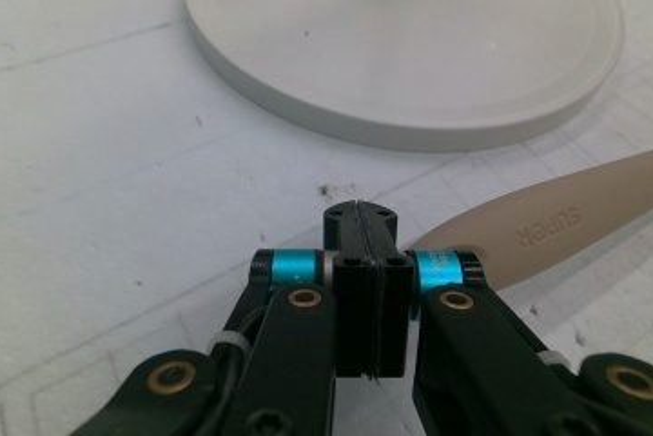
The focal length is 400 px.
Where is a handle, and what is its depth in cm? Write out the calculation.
Location: (561, 220)
Opposite edges: (552, 180), (582, 250)
Size in pixels = √((582 − 552)² + (250 − 180)²) = 76 px
Real size ≈ 2.0 cm
Depth = focal length × real size / size in pixels = 400 × 2.0 / 76 = 10.5 cm
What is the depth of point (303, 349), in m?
0.059
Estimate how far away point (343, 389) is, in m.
0.104
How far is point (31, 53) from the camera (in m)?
0.167
